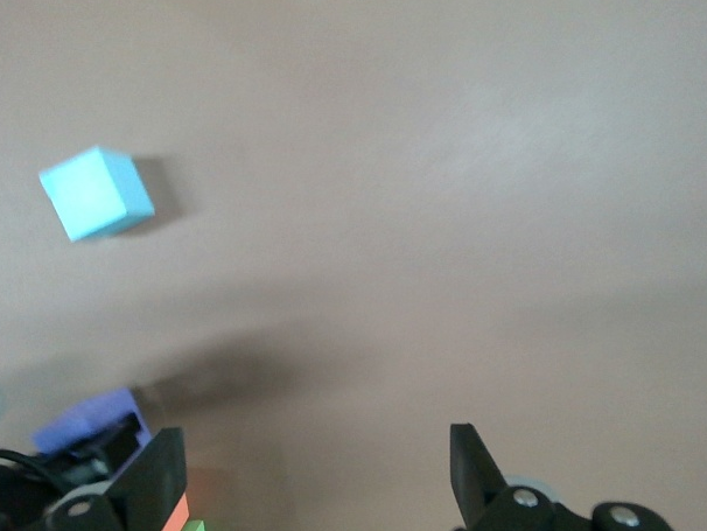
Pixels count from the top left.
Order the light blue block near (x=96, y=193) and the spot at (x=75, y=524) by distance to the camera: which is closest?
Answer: the spot at (x=75, y=524)
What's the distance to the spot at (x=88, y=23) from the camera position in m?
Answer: roughly 0.430 meters
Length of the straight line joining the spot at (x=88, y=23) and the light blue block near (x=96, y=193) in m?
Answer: roughly 0.182 meters
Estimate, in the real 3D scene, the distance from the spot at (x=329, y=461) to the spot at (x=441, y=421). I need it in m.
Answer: roughly 0.125 meters
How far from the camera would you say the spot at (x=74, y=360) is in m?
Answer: roughly 0.470 meters
